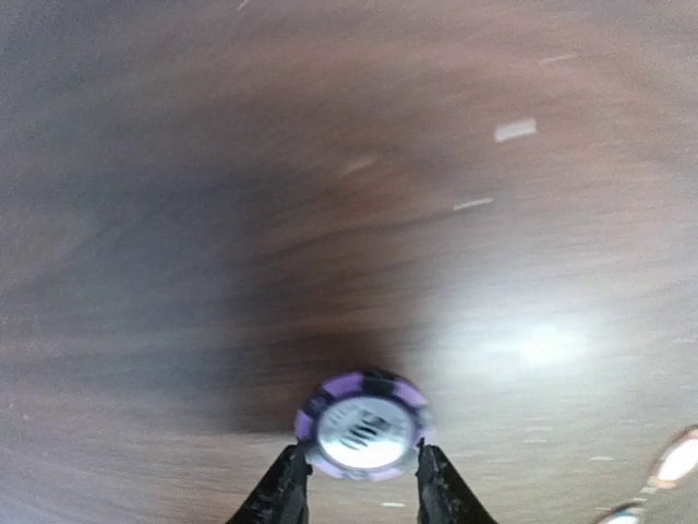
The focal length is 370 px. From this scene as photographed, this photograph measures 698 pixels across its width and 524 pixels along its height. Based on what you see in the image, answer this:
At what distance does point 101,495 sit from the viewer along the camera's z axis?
11.8 cm

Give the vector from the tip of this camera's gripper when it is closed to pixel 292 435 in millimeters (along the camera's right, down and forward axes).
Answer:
(-21, -3, 11)

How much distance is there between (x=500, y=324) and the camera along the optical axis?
9.4 cm

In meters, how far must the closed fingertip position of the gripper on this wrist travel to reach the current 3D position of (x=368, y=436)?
0.010

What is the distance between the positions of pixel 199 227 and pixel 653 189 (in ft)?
0.423

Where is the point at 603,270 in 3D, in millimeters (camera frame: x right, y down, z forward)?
(71, -1, 90)

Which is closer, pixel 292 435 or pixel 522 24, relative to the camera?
pixel 522 24

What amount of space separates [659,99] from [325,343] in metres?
0.122

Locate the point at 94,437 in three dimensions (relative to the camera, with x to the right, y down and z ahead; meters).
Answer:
(-0.102, 0.063, 0.107)

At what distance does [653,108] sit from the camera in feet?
0.251

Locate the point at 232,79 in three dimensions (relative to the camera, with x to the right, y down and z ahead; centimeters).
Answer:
(-3.0, -4.6, 7.5)

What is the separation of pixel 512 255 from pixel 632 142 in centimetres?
5.1

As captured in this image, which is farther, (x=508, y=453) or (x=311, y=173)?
(x=508, y=453)

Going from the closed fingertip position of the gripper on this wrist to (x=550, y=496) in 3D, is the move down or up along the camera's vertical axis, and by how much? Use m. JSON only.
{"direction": "down", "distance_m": 0.039}

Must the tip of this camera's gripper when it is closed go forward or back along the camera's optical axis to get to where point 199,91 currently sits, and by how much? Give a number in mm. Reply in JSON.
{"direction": "back", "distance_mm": 18}

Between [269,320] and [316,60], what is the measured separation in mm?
65

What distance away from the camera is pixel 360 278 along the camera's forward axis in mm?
90

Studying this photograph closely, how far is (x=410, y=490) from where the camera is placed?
11.3cm

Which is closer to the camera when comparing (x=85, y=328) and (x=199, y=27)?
(x=199, y=27)

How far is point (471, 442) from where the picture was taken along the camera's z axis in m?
0.107

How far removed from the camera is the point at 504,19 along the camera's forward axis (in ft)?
0.233

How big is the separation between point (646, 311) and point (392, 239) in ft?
0.293

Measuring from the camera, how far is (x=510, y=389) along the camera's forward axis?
3.97 inches

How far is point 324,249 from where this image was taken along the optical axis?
88 mm

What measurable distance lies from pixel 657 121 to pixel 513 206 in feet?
0.190
